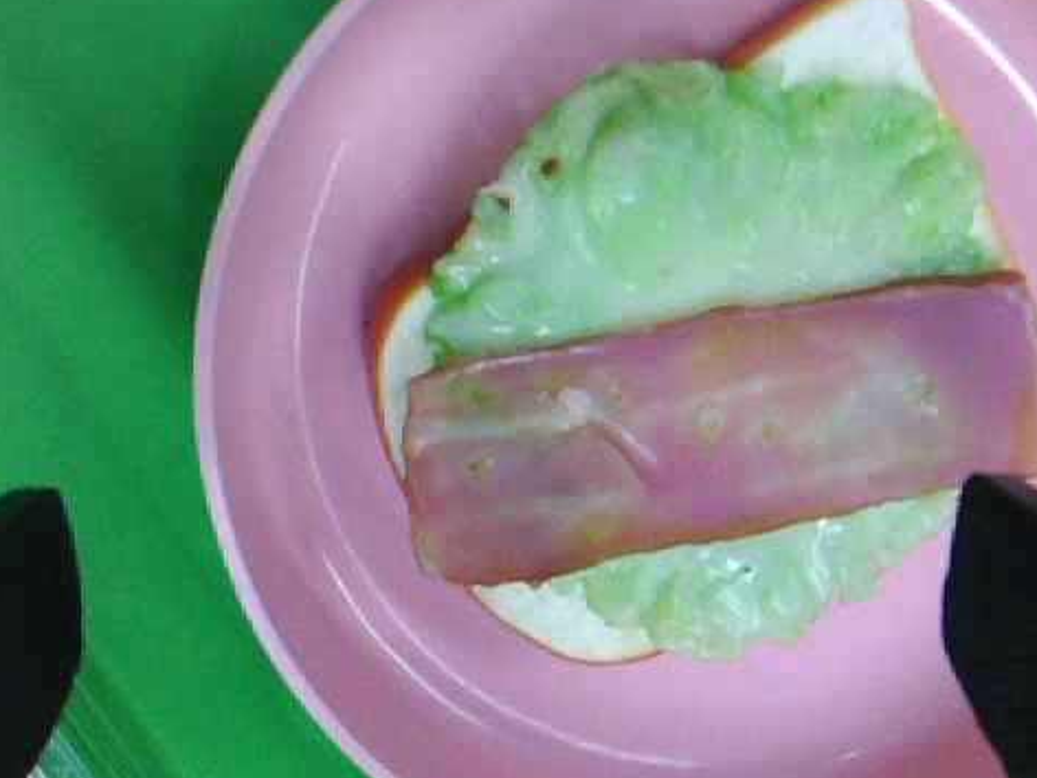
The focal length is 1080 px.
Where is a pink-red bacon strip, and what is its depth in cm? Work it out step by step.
Pixel: (739, 420)
Edges: (704, 314), (748, 532)
Apparent span = √((748 − 704)² + (532 − 314)²) = 222 px
True span ≈ 4.3 cm
Depth = focal length × true span / apparent span = 1080 × 4.3 / 222 = 20.9 cm
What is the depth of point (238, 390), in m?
0.205
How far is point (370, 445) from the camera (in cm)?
22.7
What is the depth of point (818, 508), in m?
0.210
